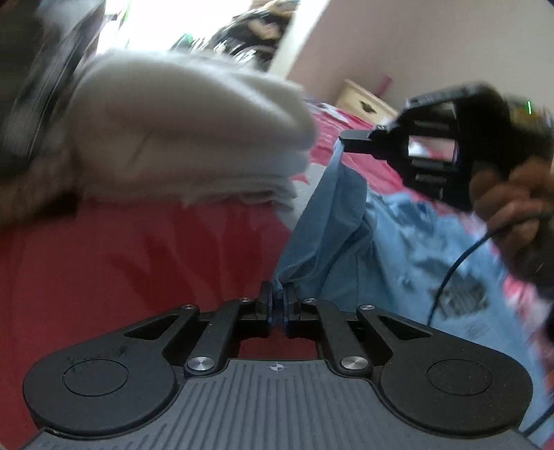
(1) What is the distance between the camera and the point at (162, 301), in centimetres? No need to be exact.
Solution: 15 centimetres
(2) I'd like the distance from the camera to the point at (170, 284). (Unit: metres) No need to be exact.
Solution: 0.16 metres
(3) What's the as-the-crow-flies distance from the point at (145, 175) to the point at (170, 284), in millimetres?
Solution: 82 millimetres
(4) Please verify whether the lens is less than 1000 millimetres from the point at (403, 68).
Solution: no
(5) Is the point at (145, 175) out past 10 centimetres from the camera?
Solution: yes
